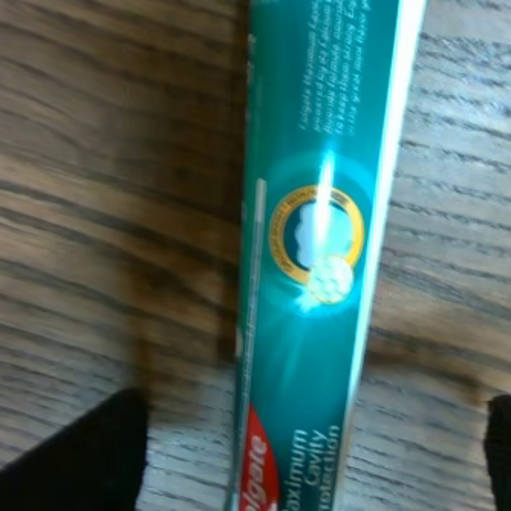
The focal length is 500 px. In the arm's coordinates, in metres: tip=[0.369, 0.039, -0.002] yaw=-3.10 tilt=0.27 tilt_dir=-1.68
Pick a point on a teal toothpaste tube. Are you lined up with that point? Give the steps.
Teal toothpaste tube: at (318, 221)
Going straight down, the gripper lands at: (314, 413)
Error right in the image ≈ 0.001 m
Error up in the image ≈ 0.040 m
Image right, in the arm's axes = (cos(yaw), sin(yaw)) = (cos(-3.10), sin(-3.10)) = (-0.999, -0.042)
Image up, in the arm's axes = (-sin(yaw), cos(yaw)) = (0.042, -0.999)
Move = error right * image right + error up * image up = 0.001 * (-0.999, -0.042) + 0.040 * (0.042, -0.999) = (0.001, -0.040) m
Target = tip + move = (0.369, 0.039) + (0.001, -0.040) = (0.370, -0.001) m
Length of the move = sqrt(0.001^2 + (-0.040)^2) = 0.040 m
Lined up (within 0.02 m)? 0.040 >= 0.02, so no
